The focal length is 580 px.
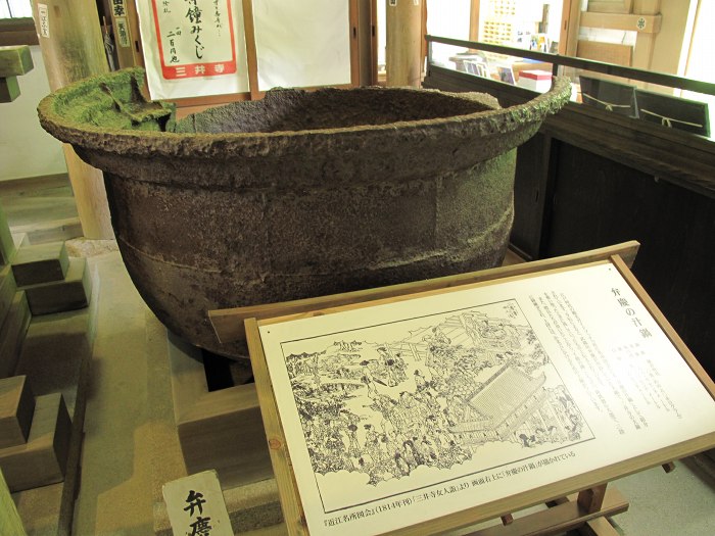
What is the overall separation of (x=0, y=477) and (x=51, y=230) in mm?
2894

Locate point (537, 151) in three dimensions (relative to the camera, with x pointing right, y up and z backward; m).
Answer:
(0.91, 0.59, -2.92)

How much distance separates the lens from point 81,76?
3199mm

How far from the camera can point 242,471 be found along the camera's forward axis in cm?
173

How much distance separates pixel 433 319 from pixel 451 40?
2.85 metres

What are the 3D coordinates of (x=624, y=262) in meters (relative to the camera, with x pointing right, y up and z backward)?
(0.66, 0.01, -1.45)

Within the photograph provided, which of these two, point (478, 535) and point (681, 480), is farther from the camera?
point (681, 480)

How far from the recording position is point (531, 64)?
4.38m

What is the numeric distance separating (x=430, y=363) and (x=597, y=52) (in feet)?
15.1

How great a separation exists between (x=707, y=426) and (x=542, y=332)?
1.19ft

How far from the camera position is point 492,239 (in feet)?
5.33

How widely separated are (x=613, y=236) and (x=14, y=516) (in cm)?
234

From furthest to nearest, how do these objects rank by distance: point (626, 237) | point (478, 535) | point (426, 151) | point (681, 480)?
point (626, 237)
point (681, 480)
point (478, 535)
point (426, 151)

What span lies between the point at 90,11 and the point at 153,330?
5.95ft

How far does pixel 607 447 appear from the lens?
112 cm

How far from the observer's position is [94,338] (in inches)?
108

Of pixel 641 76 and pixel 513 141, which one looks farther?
pixel 641 76

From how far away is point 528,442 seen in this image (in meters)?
1.11

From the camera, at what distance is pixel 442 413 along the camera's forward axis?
1124 millimetres

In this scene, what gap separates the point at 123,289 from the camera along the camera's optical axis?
3186 millimetres

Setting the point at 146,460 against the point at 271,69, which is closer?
the point at 146,460

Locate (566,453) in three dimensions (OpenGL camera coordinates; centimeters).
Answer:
(40, -35, -110)

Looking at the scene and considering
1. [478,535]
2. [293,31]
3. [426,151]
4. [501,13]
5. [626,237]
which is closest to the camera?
[426,151]
